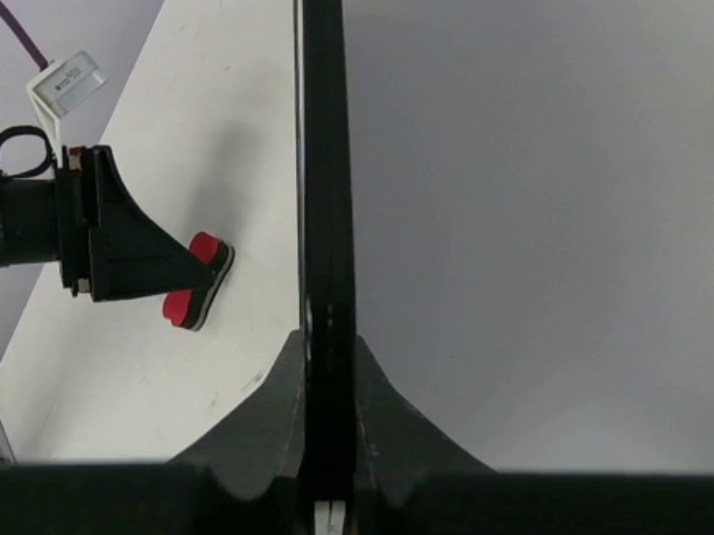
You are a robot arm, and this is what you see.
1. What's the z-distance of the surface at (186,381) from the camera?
0.467 m.
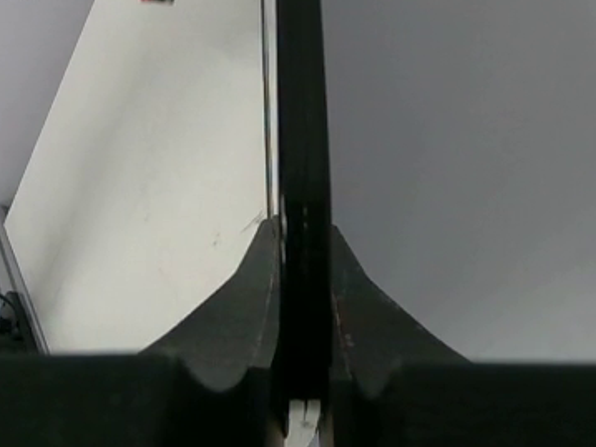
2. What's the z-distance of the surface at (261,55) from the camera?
0.443 m.
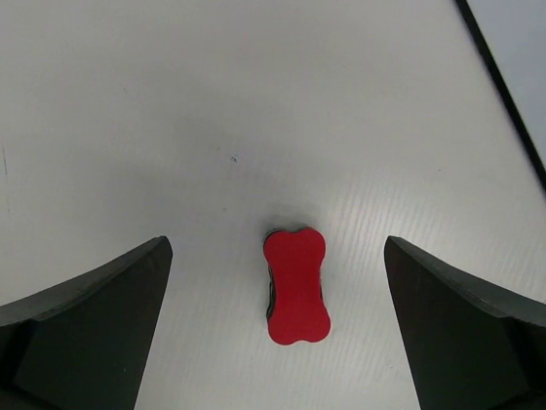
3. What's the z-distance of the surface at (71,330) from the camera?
0.081 m.
